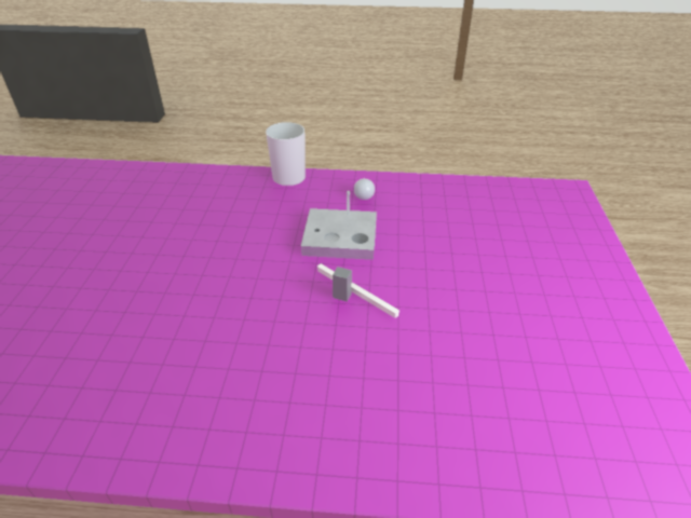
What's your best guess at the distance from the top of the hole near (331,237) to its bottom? 5 mm
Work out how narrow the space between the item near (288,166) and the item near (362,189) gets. 126 mm
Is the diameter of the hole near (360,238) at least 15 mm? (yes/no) Yes
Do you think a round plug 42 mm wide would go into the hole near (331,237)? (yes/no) No
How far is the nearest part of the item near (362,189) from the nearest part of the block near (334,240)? 60 mm
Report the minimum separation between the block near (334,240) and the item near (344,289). 84 mm
